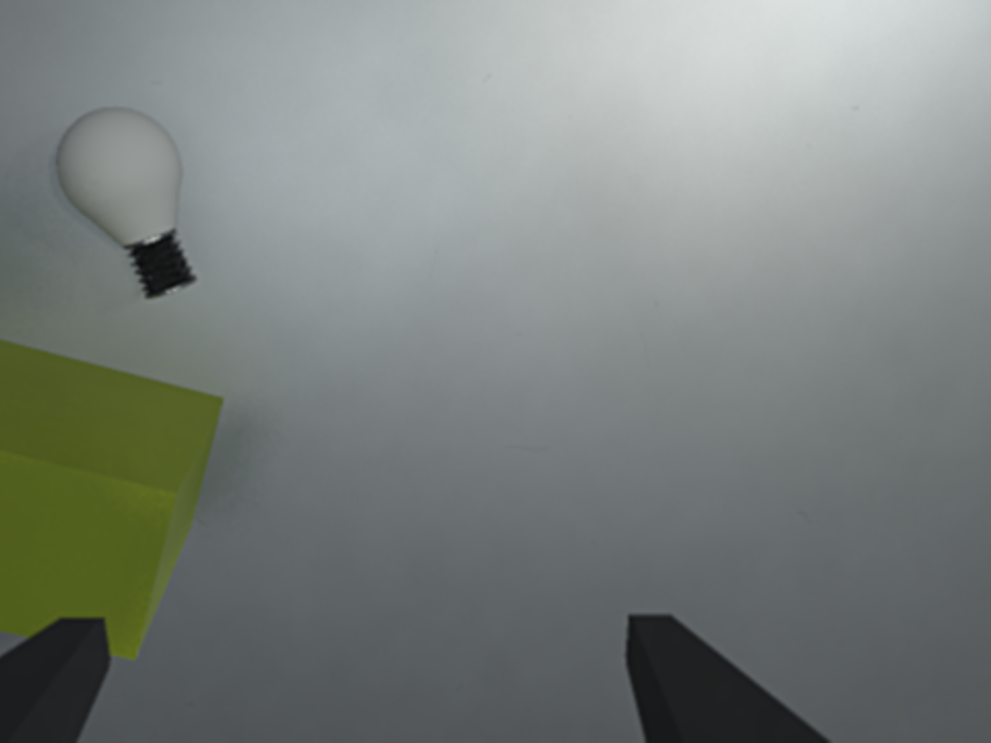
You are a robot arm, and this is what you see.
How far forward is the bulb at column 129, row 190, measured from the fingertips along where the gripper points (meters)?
0.150
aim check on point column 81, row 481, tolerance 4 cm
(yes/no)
no
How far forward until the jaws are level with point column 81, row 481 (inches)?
4.0
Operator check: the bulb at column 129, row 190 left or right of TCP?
left
